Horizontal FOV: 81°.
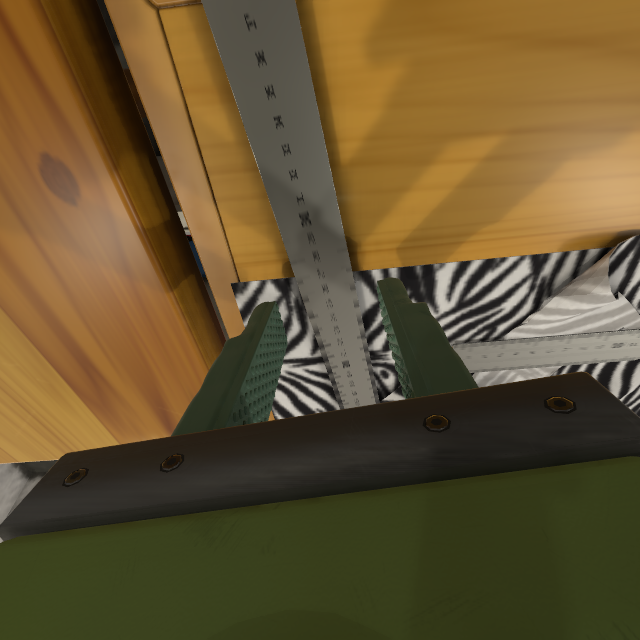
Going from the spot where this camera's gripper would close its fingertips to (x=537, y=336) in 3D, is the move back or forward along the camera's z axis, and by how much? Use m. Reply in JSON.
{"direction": "forward", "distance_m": 0.038}

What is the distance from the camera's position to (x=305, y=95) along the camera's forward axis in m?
0.134

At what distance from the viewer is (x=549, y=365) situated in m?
0.240

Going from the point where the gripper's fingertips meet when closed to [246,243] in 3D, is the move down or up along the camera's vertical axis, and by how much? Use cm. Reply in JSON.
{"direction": "up", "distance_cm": 3.3}

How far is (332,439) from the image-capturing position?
0.224 feet

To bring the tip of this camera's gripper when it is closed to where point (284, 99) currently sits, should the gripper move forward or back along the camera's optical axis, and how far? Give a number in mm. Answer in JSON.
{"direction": "back", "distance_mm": 52}

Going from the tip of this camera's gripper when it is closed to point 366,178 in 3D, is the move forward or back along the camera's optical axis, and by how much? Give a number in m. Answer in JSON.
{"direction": "back", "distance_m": 0.024}

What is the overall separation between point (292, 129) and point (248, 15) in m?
0.035

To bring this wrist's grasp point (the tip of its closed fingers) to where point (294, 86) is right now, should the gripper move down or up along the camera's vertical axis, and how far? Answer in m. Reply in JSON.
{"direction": "up", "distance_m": 0.078}

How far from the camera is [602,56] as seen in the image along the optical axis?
0.438 ft

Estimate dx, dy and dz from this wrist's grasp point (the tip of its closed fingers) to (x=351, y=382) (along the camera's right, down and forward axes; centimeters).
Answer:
(1.5, 4.4, 5.7)

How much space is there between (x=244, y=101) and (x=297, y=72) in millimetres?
21

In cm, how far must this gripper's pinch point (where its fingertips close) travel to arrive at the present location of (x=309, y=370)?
7.0

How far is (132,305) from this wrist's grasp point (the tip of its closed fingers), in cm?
9.9

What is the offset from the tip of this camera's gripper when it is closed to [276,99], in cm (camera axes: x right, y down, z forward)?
(-2.1, -7.5, -5.2)

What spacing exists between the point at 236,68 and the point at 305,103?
0.084 feet

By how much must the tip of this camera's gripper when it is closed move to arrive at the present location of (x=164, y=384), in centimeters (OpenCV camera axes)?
(-10.0, 4.3, 4.2)

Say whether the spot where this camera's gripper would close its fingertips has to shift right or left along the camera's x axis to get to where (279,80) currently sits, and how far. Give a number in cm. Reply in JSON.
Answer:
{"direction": "left", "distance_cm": 1.9}

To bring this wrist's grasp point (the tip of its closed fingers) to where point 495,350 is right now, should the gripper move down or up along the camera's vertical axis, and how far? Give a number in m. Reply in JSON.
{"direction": "down", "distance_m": 0.022}

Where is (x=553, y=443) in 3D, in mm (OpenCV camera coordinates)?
(36, 19, 57)
